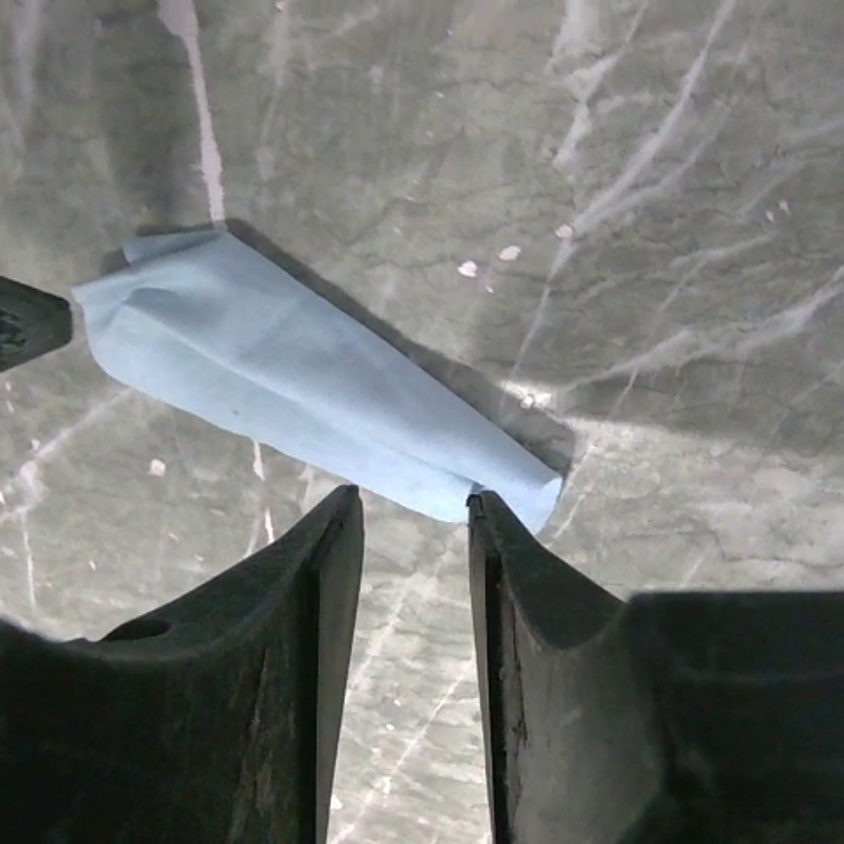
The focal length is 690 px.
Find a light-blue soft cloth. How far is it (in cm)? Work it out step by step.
Position in the image: (204, 326)
Edge pixels: (106, 277), (560, 483)
Apparent size = √((560 - 106)² + (483 - 277)²) = 499 px
True size ≈ 13.6 cm
Distance from the camera = focal length · true size / apparent size = 690 · 13.6 / 499 = 18.8 cm
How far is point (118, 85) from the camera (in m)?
0.175
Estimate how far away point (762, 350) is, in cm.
14.3
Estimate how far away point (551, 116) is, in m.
0.139
